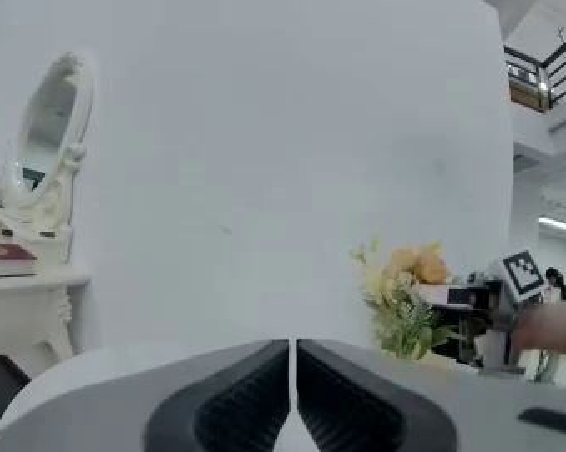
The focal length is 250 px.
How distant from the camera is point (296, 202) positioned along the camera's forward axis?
0.661m

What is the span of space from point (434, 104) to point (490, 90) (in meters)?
0.221

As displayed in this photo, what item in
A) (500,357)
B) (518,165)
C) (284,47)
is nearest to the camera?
(500,357)

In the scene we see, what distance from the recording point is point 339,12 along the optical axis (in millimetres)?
666

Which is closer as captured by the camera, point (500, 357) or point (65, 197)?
point (500, 357)

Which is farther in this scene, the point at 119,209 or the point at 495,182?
the point at 119,209

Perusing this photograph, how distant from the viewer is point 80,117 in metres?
0.757

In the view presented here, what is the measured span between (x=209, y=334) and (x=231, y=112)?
650mm

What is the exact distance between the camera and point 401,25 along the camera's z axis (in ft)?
2.085

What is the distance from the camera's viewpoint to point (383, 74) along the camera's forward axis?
0.640 metres

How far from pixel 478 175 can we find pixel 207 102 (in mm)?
829

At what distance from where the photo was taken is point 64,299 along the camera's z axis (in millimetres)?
671

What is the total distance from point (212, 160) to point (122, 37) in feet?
2.507

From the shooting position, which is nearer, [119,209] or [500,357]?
[500,357]

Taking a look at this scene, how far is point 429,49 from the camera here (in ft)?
2.036

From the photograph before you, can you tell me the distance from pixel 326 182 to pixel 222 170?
292mm

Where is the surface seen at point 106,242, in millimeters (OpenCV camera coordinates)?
(-588, 61, 745)

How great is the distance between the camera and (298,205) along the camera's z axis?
25.96 inches

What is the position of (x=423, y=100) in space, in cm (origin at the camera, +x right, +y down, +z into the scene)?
(40.6, -36.0, 62.1)

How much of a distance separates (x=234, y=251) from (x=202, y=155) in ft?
0.964

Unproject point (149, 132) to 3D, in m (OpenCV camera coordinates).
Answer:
(-0.438, -0.301, 0.737)

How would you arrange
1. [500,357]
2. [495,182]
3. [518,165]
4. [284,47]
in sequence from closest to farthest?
[500,357] < [495,182] < [284,47] < [518,165]

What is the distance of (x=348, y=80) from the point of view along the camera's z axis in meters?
0.654
